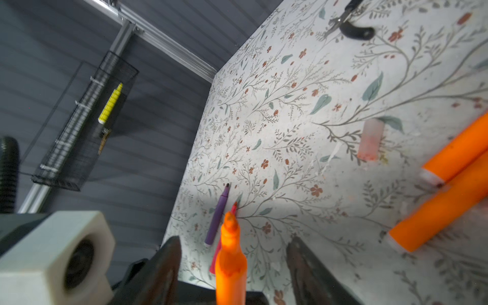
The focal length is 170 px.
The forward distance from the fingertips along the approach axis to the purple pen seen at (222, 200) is 21 cm.
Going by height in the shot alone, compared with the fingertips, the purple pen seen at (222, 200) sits higher.
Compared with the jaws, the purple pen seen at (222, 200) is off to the left.
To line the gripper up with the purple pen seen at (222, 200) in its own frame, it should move 2 cm to the left and 16 cm down.
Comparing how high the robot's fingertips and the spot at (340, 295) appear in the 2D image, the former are higher.
